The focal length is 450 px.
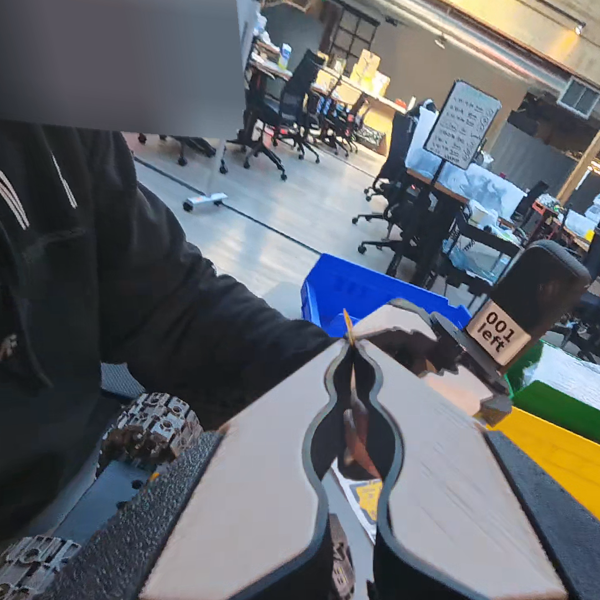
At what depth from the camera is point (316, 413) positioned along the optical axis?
3.84 inches

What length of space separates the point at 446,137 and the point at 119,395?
218.5 centimetres

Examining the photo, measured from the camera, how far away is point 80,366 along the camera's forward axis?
39.2 centimetres

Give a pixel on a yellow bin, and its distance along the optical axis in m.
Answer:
[587,478], 0.515 m

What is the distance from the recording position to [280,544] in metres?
0.066

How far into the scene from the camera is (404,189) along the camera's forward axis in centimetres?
349.2

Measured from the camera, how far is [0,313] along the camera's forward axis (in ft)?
1.054

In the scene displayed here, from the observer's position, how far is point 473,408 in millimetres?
209

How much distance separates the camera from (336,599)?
28.0cm

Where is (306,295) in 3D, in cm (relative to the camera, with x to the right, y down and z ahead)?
(1.6, 0.1, 73.6)

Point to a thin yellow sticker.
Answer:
(347, 326)

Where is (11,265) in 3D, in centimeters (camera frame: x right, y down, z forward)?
(-17.7, -1.5, 31.8)

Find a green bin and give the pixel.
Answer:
(593, 415)

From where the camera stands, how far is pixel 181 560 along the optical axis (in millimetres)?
65
